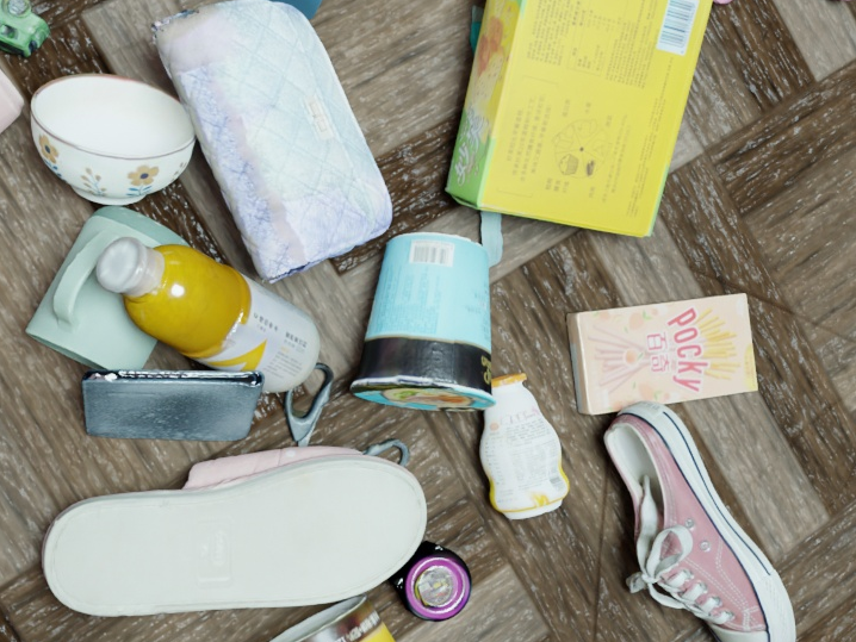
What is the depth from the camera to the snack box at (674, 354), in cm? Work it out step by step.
Opposite edges: (572, 365), (753, 343)
Physical size across the line of sight ≈ 15.2 cm
Size in the image = √((753 - 572)² + (365 - 343)²) = 182 px
Focal length ≈ 1090 px
Depth = focal length × physical size / size in the image = 1090 × 15.2 / 182 = 91.0 cm
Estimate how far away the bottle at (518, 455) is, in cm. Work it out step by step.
Opposite edges: (501, 376), (535, 517)
Physical size across the line of sight ≈ 11.3 cm
Size in the image = √((535 - 501)² + (517 - 376)²) = 145 px
Depth = focal length × physical size / size in the image = 1090 × 11.3 / 145 = 84.9 cm
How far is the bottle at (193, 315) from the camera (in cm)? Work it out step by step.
Opposite edges: (99, 256), (316, 365)
Physical size across the line of sight ≈ 16.6 cm
Size in the image = √((316 - 99)² + (365 - 256)²) = 243 px
Depth = focal length × physical size / size in the image = 1090 × 16.6 / 243 = 74.5 cm
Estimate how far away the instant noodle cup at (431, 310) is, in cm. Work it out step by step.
Opposite edges: (424, 232), (424, 410)
Physical size across the line of sight ≈ 13.5 cm
Size in the image = 410 - 232 = 178 px
Depth = focal length × physical size / size in the image = 1090 × 13.5 / 178 = 82.7 cm
